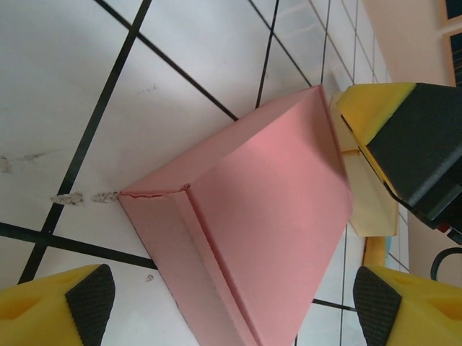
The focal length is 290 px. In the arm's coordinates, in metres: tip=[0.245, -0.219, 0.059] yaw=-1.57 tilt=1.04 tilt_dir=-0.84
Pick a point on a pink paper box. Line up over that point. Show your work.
Pink paper box: pixel (240, 221)
Spot straight below the gripper: (188, 270)
Error right in the image ~ 0.020 m
Error up in the image ~ 0.018 m
Image right, in the arm's axes = (cos(yaw), sin(yaw)) = (cos(-1.57), sin(-1.57)) = (0.001, -1.000)
Image up, in the arm's axes = (-sin(yaw), cos(yaw)) = (1.000, 0.001)
Move = error right * image right + error up * image up = 0.020 * (0.001, -1.000) + 0.018 * (1.000, 0.001) = (0.018, -0.020) m
Goal = tip + move = (0.245, -0.219) + (0.018, -0.020) = (0.263, -0.239) m
Length of the move = sqrt(0.018**2 + (-0.020)**2) = 0.027 m
Lined up already (within 0.02 m)? 0.027 >= 0.02, so no
